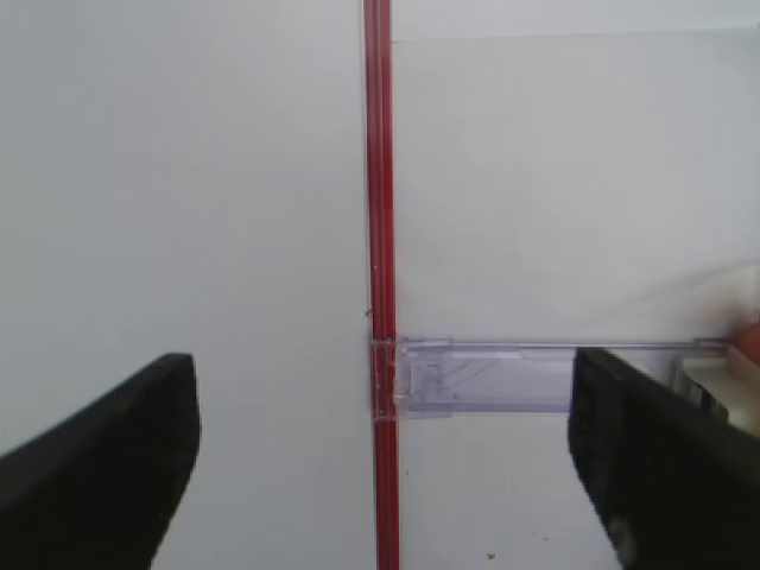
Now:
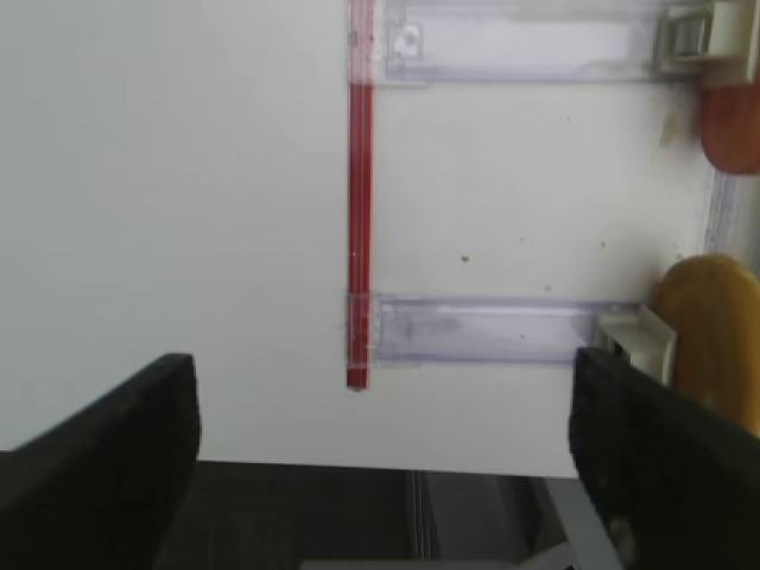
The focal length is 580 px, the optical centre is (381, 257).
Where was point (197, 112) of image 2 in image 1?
[227, 438]
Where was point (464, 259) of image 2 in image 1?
[490, 556]
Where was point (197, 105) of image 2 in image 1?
[226, 432]
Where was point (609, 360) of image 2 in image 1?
on the gripper
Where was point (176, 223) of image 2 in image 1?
[210, 529]
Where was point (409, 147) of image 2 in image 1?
[432, 465]
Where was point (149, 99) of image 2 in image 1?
hidden
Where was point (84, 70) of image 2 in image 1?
hidden
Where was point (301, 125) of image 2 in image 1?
[326, 447]
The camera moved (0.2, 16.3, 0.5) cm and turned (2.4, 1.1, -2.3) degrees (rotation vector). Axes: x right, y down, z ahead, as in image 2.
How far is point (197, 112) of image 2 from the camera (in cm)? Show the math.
Match in image 1: (227, 438)
Lens distortion: small
Without the rotation = (227, 438) rotated by (-2.4, -1.1, 2.3) degrees = (205, 459)
Disparity in y = 459 - 112 = 347 px
Pixels from centre = 459 - 257 = 202 px
Depth = (focal length * move down - pixels from centre * move ahead) / disparity = (580 * 16.3 - 202 * 0.5) / 347 = (9454 - 101) / 347 = 9353 / 347 = 27.0 cm
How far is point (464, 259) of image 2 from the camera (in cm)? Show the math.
Match in image 1: (490, 556)
Lens distortion: small
Without the rotation = (490, 556) rotated by (-2.4, -1.1, 2.3) degrees = (468, 590)
Disparity in y = 590 - 259 = 331 px
Pixels from centre = 590 - 257 = 333 px
Depth = (focal length * move down - pixels from centre * move ahead) / disparity = (580 * 16.3 - 333 * 0.5) / 331 = (9454 - 166.5) / 331 = 9287.5 / 331 = 28.1 cm
